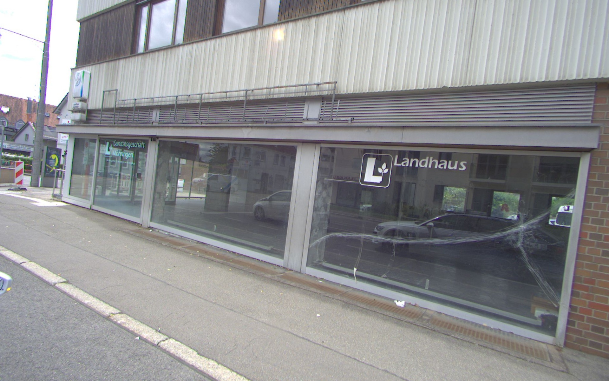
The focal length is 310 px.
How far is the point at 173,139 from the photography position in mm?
7807

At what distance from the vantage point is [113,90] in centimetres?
905

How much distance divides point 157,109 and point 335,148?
532 centimetres

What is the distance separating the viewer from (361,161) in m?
17.5

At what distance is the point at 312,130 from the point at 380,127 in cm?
116

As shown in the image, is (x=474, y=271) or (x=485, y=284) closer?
(x=485, y=284)

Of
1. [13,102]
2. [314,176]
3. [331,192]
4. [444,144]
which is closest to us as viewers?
[444,144]

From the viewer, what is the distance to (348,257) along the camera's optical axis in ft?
23.4

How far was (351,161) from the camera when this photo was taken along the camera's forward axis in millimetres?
17724

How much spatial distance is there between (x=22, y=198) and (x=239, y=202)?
10534mm

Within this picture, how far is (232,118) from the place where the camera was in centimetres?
667

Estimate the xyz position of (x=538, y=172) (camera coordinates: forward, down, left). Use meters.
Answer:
(12.51, -1.02, -9.30)

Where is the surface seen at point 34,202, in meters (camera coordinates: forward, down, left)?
(10.59, 0.10, 9.18)

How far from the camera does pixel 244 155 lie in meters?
13.0

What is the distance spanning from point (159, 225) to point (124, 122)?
119 inches

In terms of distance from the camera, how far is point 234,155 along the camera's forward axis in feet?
42.9

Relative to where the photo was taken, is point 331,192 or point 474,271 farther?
point 474,271

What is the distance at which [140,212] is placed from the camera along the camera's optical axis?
9.99m

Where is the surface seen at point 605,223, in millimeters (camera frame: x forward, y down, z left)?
(3520, 268, -3376)

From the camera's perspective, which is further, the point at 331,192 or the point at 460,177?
the point at 460,177

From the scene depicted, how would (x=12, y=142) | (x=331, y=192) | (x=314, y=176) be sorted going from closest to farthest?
(x=314, y=176) → (x=331, y=192) → (x=12, y=142)

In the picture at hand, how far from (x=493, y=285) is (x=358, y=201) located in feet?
38.7

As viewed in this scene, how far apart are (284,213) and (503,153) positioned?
9138mm
